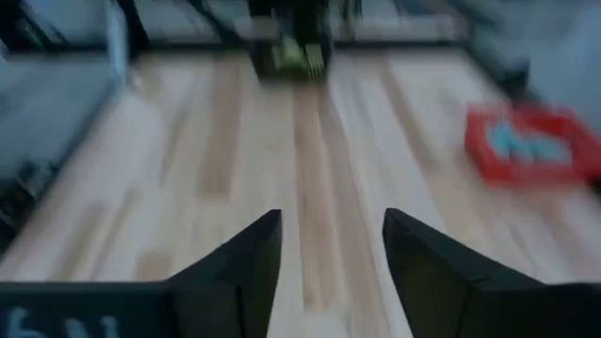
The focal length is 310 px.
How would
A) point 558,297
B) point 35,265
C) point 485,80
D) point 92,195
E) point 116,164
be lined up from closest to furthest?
point 558,297 → point 35,265 → point 92,195 → point 116,164 → point 485,80

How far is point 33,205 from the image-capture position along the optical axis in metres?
0.359

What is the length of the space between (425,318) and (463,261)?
2.0 centimetres

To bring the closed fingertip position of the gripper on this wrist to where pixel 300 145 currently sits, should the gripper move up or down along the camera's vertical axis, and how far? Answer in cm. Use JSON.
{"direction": "up", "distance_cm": 5.8}

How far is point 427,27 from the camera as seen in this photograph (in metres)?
0.750

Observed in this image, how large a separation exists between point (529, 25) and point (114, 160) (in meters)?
3.852

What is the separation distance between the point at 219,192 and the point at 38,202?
21.8 centimetres

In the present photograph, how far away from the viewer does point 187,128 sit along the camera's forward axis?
48.3cm

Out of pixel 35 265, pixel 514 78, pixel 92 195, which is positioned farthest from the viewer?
pixel 514 78

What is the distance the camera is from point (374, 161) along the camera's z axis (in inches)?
17.22

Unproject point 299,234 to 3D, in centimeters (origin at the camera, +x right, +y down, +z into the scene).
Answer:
(-0.7, 7.2, 35.0)

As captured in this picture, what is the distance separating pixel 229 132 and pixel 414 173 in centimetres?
28.4

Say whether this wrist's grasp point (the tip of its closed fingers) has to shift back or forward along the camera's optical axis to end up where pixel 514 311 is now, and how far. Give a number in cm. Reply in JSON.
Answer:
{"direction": "back", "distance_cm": 6.2}

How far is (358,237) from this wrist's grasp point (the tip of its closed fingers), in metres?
0.253

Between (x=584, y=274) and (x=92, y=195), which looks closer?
(x=584, y=274)

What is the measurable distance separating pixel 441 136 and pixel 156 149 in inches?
17.32

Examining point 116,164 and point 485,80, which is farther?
point 485,80

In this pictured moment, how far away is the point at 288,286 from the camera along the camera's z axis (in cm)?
30.6

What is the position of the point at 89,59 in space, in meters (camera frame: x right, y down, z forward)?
(-0.450, -0.234, 0.625)

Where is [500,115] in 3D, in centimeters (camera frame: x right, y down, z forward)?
(28.8, -8.2, 44.4)

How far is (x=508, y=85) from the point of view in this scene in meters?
0.566

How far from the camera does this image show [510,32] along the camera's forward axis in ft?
9.696

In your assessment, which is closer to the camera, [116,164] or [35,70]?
[116,164]

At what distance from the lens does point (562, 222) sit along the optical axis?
0.369 metres

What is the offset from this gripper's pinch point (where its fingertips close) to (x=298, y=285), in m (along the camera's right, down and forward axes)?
(-0.018, 0.098, 0.198)

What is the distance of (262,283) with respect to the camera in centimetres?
7.8

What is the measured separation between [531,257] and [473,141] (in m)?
0.167
